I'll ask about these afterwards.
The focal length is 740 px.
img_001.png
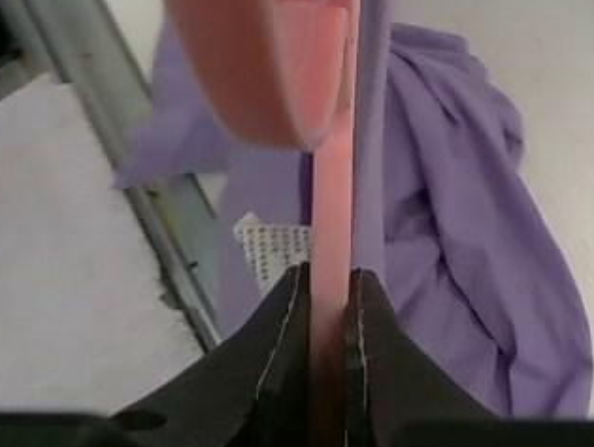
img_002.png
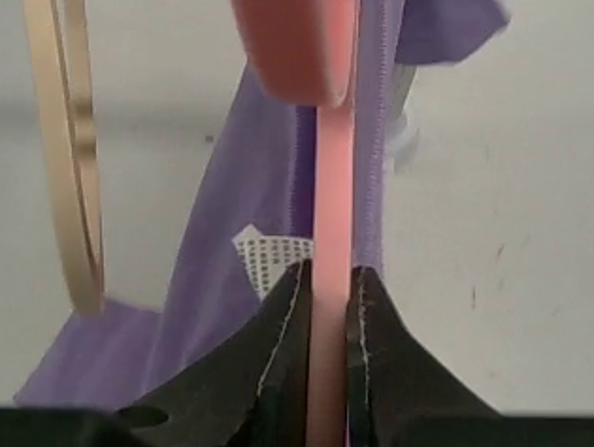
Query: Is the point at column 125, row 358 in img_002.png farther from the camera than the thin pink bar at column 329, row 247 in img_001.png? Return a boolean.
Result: true
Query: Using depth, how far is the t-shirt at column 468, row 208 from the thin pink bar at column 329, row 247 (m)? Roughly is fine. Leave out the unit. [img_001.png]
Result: 0.26
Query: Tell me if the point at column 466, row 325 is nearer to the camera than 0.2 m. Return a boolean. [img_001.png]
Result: false
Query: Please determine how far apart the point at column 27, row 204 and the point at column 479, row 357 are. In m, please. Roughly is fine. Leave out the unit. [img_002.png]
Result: 0.34
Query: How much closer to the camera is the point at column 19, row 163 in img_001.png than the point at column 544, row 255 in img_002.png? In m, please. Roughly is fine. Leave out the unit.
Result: 0.08
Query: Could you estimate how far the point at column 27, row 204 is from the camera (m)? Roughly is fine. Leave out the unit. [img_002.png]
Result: 0.54
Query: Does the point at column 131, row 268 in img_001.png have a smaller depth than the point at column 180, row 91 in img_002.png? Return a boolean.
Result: true
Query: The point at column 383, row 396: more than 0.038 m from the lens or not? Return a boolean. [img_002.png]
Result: true
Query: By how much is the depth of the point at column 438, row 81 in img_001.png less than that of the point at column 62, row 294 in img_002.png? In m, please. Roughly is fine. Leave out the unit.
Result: 0.14
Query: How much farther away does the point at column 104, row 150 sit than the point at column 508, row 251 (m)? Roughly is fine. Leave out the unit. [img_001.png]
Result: 0.09
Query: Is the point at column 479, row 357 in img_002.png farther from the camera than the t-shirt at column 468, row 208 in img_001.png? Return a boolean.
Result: true
